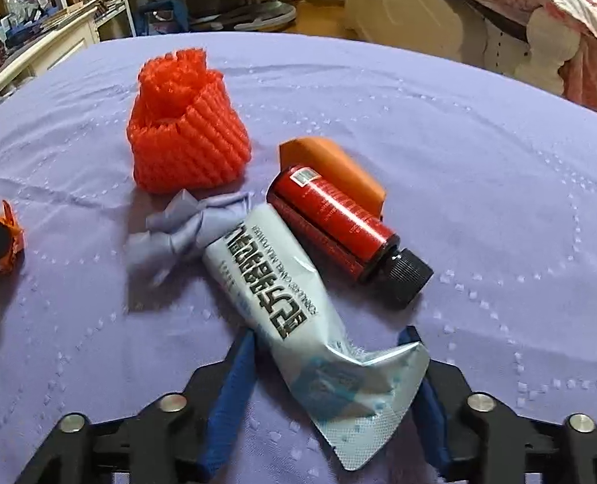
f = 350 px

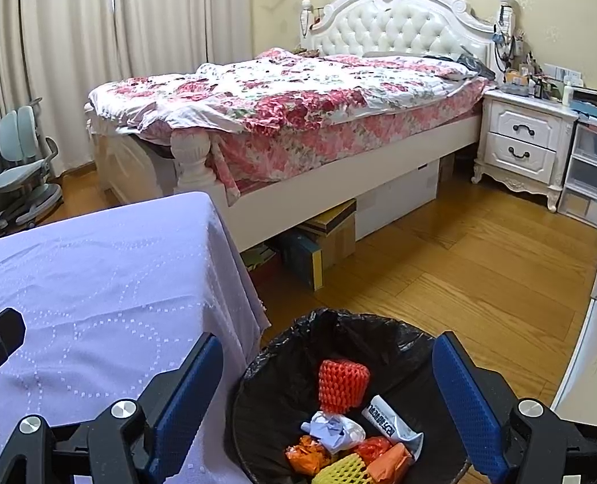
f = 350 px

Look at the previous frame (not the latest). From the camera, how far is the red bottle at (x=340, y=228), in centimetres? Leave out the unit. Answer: 12.8
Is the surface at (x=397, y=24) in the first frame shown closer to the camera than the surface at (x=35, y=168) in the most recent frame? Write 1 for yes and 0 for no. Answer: 1
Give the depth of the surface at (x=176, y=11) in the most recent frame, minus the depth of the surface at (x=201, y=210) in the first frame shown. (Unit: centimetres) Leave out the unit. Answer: 235.1
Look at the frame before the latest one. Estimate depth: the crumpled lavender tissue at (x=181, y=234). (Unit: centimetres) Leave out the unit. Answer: 13.6
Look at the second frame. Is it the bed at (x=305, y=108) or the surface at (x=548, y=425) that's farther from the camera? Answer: bed at (x=305, y=108)
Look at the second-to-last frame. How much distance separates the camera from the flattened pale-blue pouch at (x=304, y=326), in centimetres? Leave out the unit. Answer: 10.6
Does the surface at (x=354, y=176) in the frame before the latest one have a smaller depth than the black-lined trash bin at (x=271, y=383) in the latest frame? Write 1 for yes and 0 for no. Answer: 1
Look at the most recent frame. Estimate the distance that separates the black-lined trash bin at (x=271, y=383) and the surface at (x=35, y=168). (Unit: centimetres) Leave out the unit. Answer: 237.0
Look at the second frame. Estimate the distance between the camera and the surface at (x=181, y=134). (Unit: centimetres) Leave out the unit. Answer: 71.4
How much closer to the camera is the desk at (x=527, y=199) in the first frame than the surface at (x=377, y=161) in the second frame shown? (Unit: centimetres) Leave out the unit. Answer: 108.6
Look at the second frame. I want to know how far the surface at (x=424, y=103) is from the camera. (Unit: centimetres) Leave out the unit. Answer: 126.1
